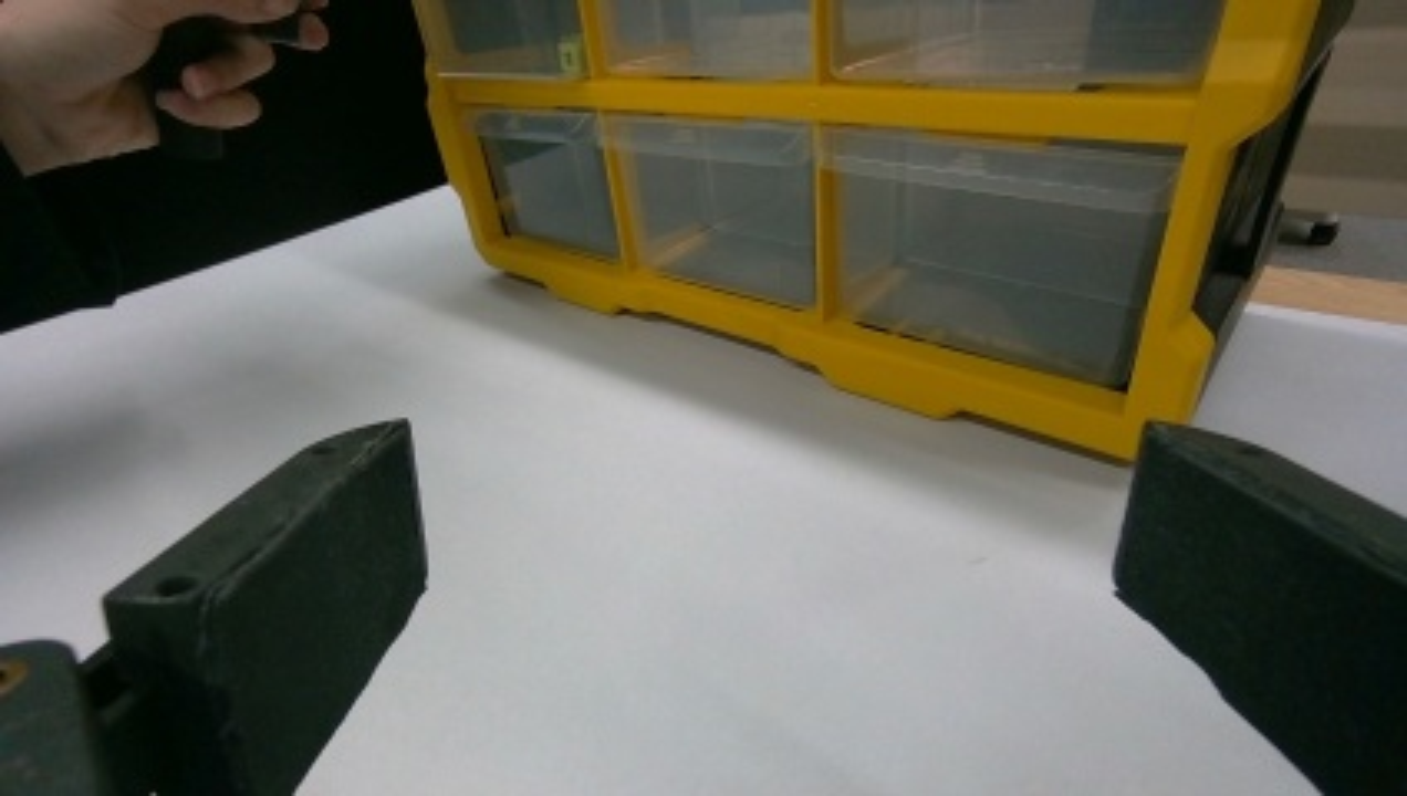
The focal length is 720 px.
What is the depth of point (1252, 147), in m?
0.221
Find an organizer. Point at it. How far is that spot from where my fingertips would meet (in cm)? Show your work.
Where the fingertips would meet: pixel (759, 439), depth ≈ 11.2 cm
Organizer: pixel (940, 190), depth ≈ 25.0 cm
Ahead = object depth − fingertip depth = 25.0 − 11.2 = 13.8 cm
Right of the fingertips ≈ 7.4 cm
Down from the fingertips ≈ -7.8 cm
Distance = √(ahead² + right² + down²) = √(13.8² + 7.4² + (-7.8)²) = 17.5 cm
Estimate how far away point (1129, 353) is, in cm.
23.2
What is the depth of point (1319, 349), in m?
0.284
